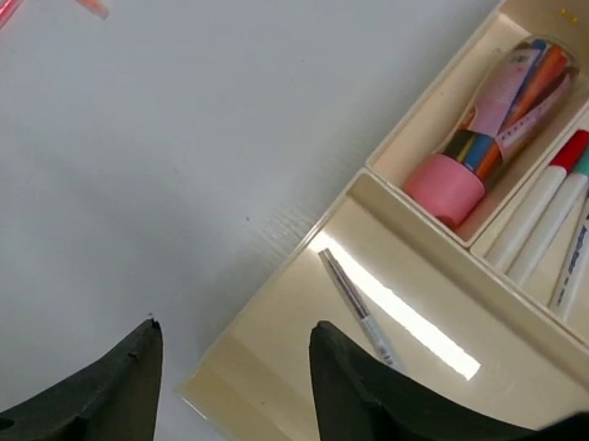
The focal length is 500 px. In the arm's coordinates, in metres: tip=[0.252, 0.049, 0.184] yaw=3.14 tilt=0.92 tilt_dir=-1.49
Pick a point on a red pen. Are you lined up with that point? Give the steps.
Red pen: pixel (11, 3)
Where the gripper would land if lowered straight down: (273, 309)
Error right in the picture ≈ -0.197 m
Error up in the picture ≈ 0.236 m
Picture right, in the arm's axes = (cos(yaw), sin(yaw)) = (cos(3.14), sin(3.14)) = (-1.000, 0.002)
Picture up, in the arm's axes = (-sin(yaw), cos(yaw)) = (-0.002, -1.000)
Move = error right · picture right + error up · picture up = -0.197 · (-1.000, 0.002) + 0.236 · (-0.002, -1.000) = (0.197, -0.236) m
New position = tip + move = (0.252, 0.049) + (0.197, -0.236) = (0.449, -0.187) m
Distance to move = √(0.197² + (-0.236)²) = 0.307 m
Lined up (within 0.02 m)? 0.307 ≥ 0.02, so no
